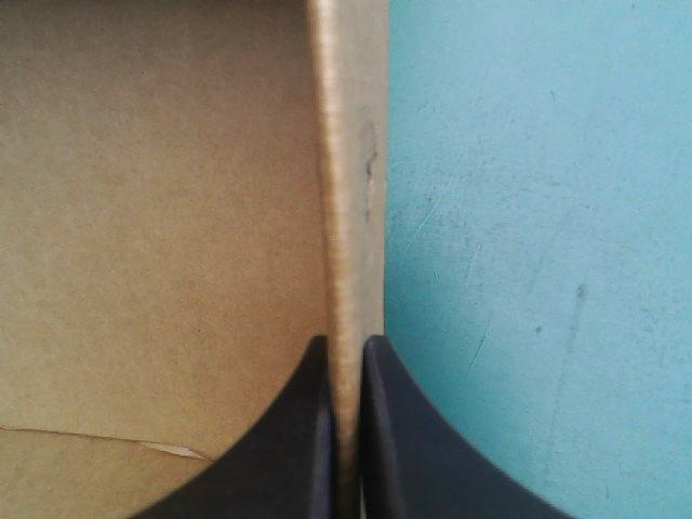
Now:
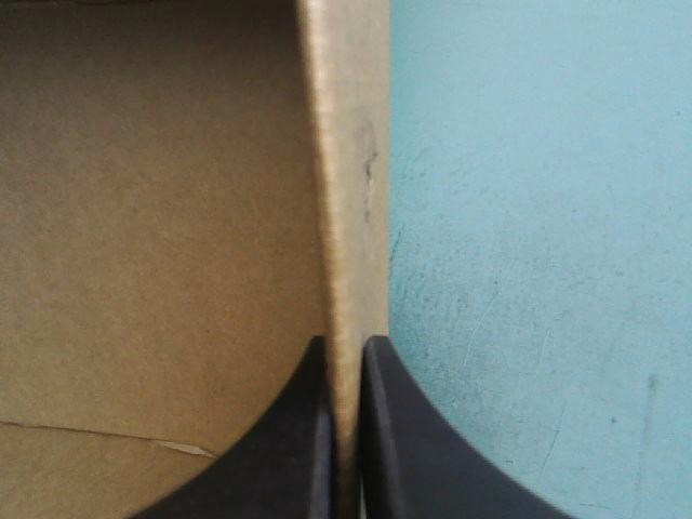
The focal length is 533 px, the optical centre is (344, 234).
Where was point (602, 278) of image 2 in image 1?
[538, 189]
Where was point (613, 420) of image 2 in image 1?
[539, 329]
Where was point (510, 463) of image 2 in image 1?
[435, 372]
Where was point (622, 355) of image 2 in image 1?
[552, 266]
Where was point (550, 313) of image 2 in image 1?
[482, 227]
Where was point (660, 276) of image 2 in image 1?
[598, 184]
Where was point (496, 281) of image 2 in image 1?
[430, 198]
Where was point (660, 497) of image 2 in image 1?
[581, 403]
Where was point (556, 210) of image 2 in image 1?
[495, 121]
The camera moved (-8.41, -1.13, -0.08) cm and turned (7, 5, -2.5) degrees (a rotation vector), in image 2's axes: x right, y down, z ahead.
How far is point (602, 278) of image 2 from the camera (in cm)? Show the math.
Same point in image 1: (538, 189)
Lens distortion: small
Corrected for the turn = (538, 189) rotated by (-7, -5, 2.5) degrees = (487, 262)
Disparity in x = 487 − 602 = -115 px
Pixels from centre = 487 − 344 = 143 px
Depth = (focal length × move right − pixels from centre × move ahead) / disparity = (533 × (-8.41) − 143 × (-0.08)) / (-115) = (-4482.53 − (-11.44)) / (-115) = -4471.09 / (-115) = 38.9 cm
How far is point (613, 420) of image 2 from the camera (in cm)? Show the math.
Same point in image 1: (539, 329)
Lens distortion: small
Corrected for the turn = (539, 329) rotated by (-7, -5, 2.5) degrees = (487, 402)
Disparity in x = 487 − 613 = -126 px
Pixels from centre = 487 − 344 = 143 px
Depth = (focal length × move right − pixels from centre × move ahead) / disparity = (533 × (-8.41) − 143 × (-0.08)) / (-126) = (-4482.53 − (-11.44)) / (-126) = -4471.09 / (-126) = 35.5 cm
